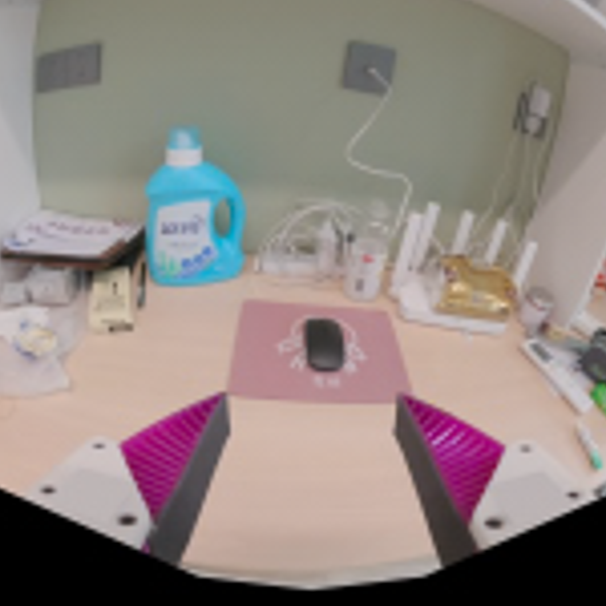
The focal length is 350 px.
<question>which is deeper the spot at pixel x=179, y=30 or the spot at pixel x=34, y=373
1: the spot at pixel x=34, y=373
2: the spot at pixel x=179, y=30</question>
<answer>2</answer>
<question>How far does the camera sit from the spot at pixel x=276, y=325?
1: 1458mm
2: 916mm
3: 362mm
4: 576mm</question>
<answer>4</answer>
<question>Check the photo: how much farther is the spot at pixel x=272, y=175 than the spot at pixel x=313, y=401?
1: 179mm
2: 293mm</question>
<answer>1</answer>
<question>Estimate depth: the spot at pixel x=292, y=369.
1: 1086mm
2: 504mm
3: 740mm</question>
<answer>2</answer>
